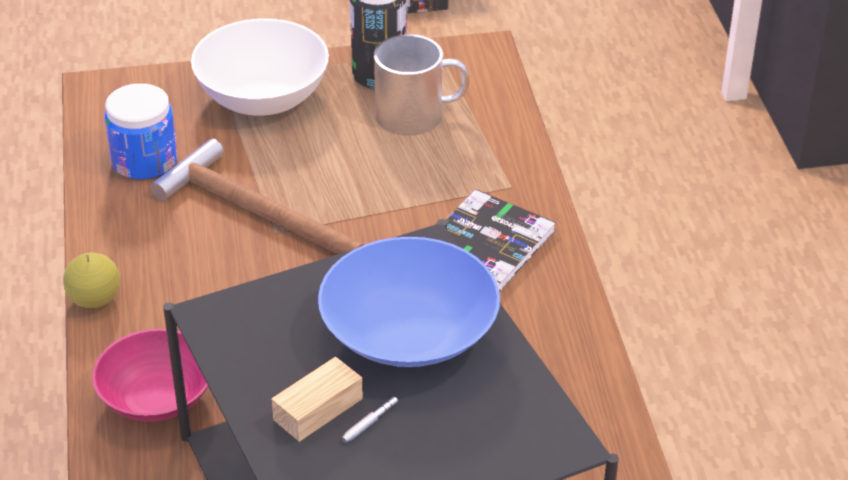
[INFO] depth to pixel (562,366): 1.93 metres
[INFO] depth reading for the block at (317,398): 1.58 metres
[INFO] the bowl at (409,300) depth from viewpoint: 1.72 metres
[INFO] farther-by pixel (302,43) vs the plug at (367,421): 0.74 metres
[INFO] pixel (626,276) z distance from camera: 3.26 metres
